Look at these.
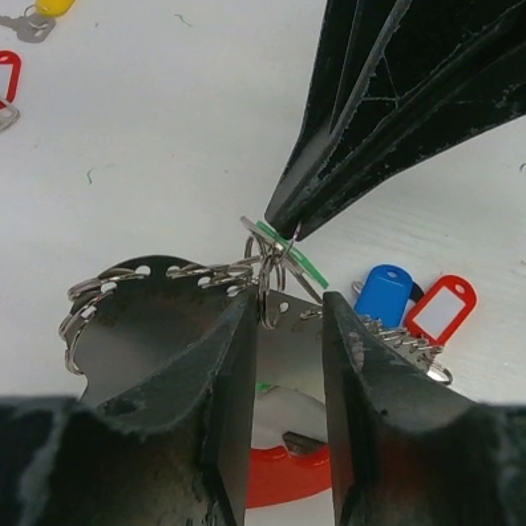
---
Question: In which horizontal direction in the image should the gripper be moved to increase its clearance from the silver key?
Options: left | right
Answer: right

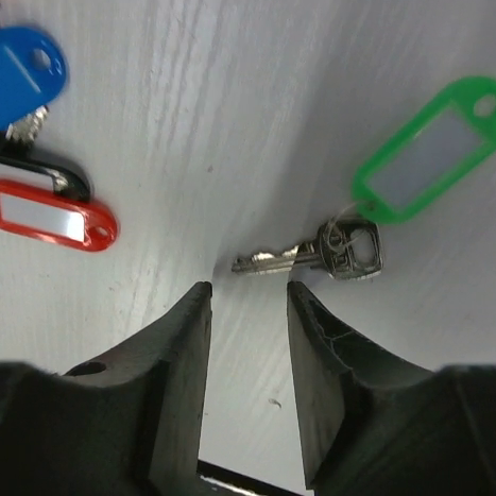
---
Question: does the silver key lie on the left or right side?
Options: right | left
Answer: right

